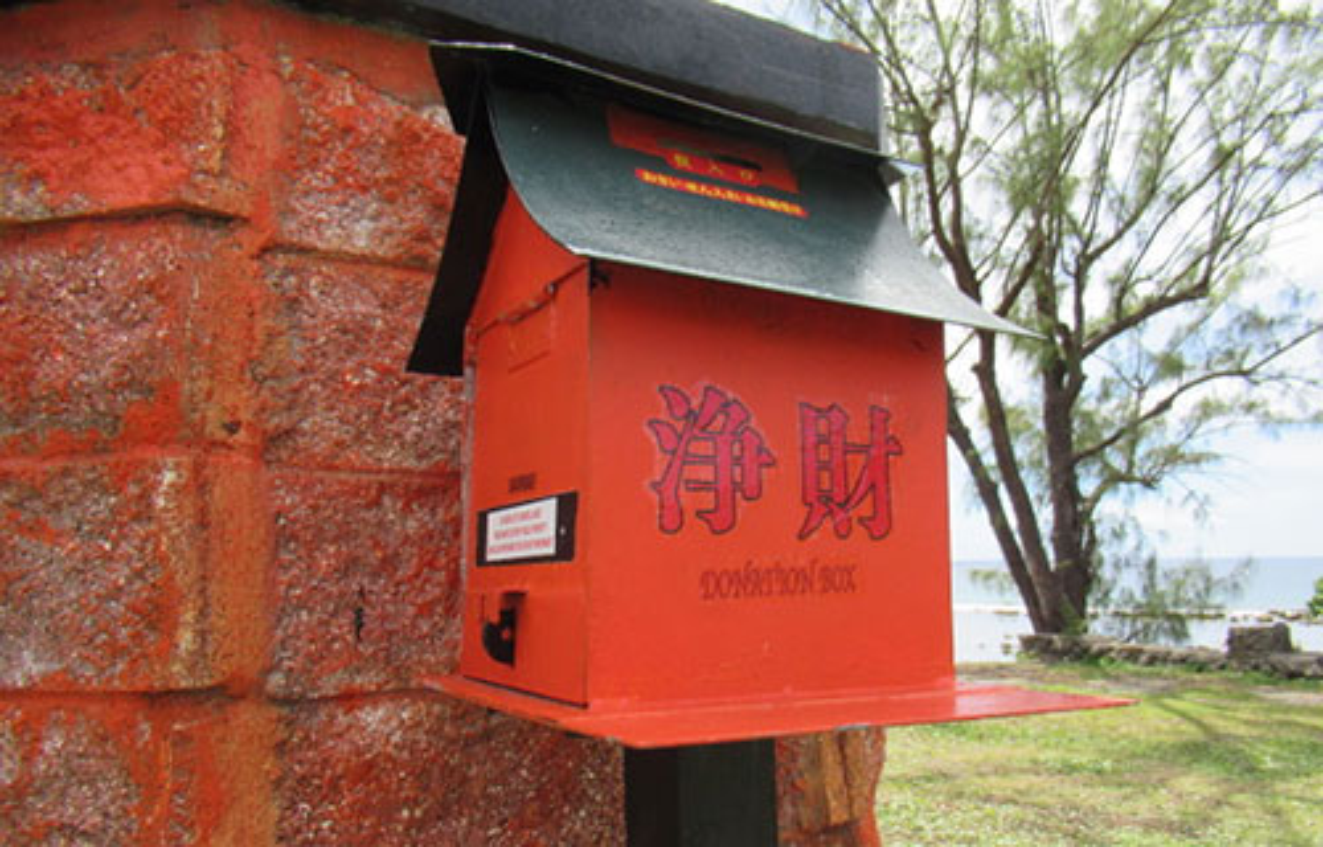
- What is the distance between the camera and the green metal roof, in inches?
= 35.6
- how far is the box front panel at (763,496) from the box side panel at (525,469) in real life
Give it in inches.
= 6.0
- So how far away from us is the box front panel at (763,496) in this picture, in inches?
= 34.4
- How far is the red donation box at (697,424) from where the picture was taken, in inches?
= 33.9
